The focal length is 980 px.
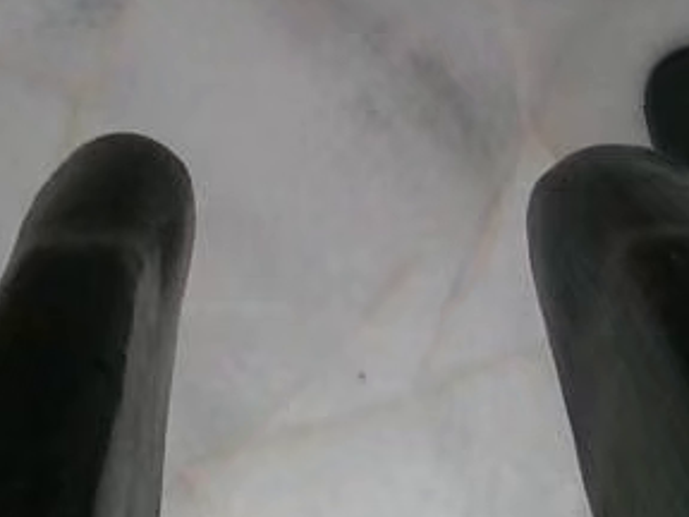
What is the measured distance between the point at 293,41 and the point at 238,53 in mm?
39

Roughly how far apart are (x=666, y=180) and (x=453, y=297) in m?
0.571

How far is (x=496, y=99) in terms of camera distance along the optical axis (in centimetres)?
63.5

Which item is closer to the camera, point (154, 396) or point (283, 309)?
point (154, 396)

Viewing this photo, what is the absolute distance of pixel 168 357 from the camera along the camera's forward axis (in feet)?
0.300

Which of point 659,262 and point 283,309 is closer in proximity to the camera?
point 659,262

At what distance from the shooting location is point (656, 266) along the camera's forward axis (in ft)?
0.261

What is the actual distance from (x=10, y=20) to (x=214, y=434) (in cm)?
33.0

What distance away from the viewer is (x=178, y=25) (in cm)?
66.6

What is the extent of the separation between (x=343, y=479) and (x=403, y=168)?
0.219m

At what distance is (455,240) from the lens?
25.84 inches

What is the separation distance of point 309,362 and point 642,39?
0.304 metres

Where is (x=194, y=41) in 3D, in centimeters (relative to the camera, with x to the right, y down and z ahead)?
(-10.3, -14.8, 66.6)

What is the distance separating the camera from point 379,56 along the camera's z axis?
2.113 feet

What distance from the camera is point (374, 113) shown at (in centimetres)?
65.2

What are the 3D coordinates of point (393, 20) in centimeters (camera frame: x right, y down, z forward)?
(3.2, -15.5, 63.8)

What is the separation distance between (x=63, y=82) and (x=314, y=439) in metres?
0.306

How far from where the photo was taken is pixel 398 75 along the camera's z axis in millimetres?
644

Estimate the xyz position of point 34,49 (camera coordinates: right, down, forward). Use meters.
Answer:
(-0.223, -0.150, 0.691)

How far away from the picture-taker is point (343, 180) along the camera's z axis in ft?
2.179
